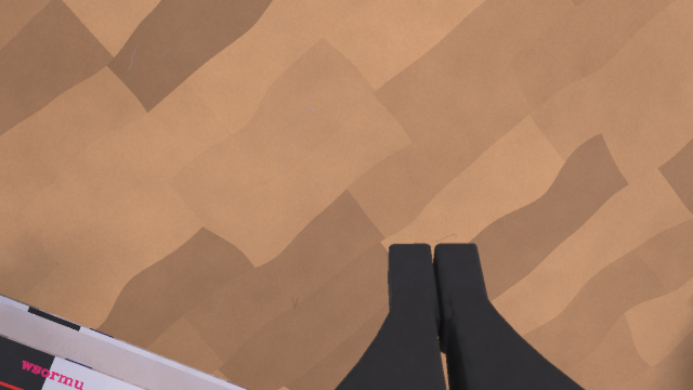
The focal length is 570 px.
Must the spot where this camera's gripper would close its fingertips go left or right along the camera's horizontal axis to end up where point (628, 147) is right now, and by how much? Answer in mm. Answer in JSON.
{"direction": "right", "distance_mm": 74}

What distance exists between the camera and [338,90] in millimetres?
180

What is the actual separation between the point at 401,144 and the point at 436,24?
39 mm

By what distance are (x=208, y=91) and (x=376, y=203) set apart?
0.06 m

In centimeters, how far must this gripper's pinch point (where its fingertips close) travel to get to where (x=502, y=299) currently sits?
7.5

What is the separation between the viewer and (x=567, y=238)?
0.645 ft

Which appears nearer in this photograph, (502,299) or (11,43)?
(11,43)

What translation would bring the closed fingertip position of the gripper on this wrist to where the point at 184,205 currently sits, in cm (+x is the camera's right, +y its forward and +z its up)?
(-7.2, 4.8, 1.3)

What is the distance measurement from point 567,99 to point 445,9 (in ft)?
0.16

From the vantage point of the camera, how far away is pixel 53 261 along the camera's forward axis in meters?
0.18

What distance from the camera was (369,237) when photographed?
191mm

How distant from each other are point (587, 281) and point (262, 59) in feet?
0.44

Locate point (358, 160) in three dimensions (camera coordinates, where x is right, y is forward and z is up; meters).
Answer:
(0.004, 0.185, 0.011)

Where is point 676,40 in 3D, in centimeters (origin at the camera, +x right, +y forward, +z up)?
(10.6, 18.4, 5.0)

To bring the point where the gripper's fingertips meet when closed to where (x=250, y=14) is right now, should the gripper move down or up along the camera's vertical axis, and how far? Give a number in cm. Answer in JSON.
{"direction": "up", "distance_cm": 7.0}

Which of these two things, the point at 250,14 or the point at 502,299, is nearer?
the point at 250,14

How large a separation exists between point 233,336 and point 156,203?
5.2 cm

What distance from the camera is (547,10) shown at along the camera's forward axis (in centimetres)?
17.9

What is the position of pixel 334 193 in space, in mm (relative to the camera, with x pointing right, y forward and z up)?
(-4, 187, 1)

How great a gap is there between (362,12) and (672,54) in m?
0.10

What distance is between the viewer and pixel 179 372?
0.637ft

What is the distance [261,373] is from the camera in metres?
0.20

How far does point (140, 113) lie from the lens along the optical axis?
6.97 inches

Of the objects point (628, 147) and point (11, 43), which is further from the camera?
point (628, 147)

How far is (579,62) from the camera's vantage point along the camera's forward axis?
184 mm
